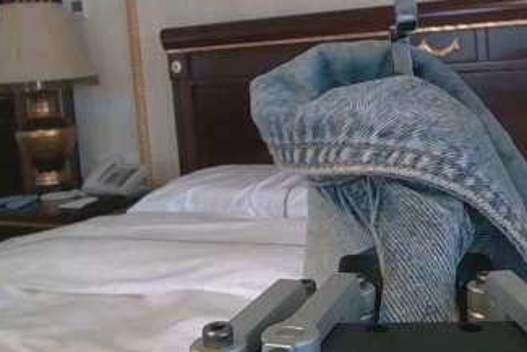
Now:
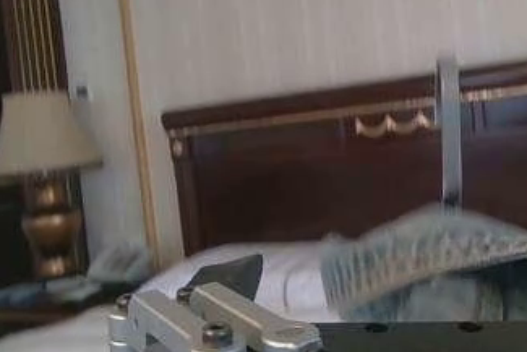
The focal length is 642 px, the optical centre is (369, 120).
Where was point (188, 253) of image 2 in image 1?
[184, 172]
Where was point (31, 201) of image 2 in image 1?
[24, 113]
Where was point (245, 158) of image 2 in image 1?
[245, 78]
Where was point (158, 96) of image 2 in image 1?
[156, 13]
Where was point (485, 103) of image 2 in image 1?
[489, 32]
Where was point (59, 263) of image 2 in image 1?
[53, 176]
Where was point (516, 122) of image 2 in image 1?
[518, 53]
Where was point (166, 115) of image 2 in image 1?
[164, 33]
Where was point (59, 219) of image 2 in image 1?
[54, 132]
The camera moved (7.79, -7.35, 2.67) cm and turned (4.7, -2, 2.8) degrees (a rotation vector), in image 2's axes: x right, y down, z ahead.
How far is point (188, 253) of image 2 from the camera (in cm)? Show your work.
Same point in image 1: (184, 172)
Lens distortion: small
Corrected for the turn = (184, 172) rotated by (-4.7, 2, -2.8) degrees = (210, 233)
Shift in x = 210 − 188 = 22 px
Pixels from centre = 210 − 369 = -159 px
Depth = (focal length × move right − pixels from centre × move ahead) / shift = (642 × 7.79 − (-159) × 2.67) / 22 = (5001.18 − (-424.53)) / 22 = 5425.71 / 22 = 246.6 cm
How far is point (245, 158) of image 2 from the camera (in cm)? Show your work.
Same point in image 1: (245, 78)
Lens distortion: small
Corrected for the turn = (245, 78) rotated by (-4.7, 2, -2.8) degrees = (268, 136)
Shift in x = 268 − 245 = 23 px
Pixels from centre = 268 − 369 = -101 px
Depth = (focal length × move right − pixels from centre × move ahead) / shift = (642 × 7.79 − (-101) × 2.67) / 23 = (5001.18 − (-269.67)) / 23 = 5270.85 / 23 = 229.2 cm
